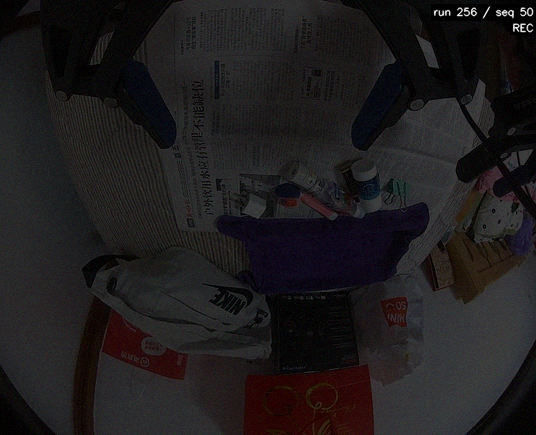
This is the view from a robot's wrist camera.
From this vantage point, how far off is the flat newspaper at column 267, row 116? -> Around 23.1 cm.
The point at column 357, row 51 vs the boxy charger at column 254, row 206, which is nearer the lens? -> The point at column 357, row 51.
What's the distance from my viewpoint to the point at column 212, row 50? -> Around 17.9 cm.
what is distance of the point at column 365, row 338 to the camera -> Around 41.1 cm.
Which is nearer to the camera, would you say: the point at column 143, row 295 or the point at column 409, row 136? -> The point at column 409, row 136.
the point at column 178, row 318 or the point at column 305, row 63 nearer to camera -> The point at column 305, row 63.
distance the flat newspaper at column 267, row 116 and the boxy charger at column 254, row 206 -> Around 13.0 cm.
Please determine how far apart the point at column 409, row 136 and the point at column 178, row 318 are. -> Around 48.9 cm.
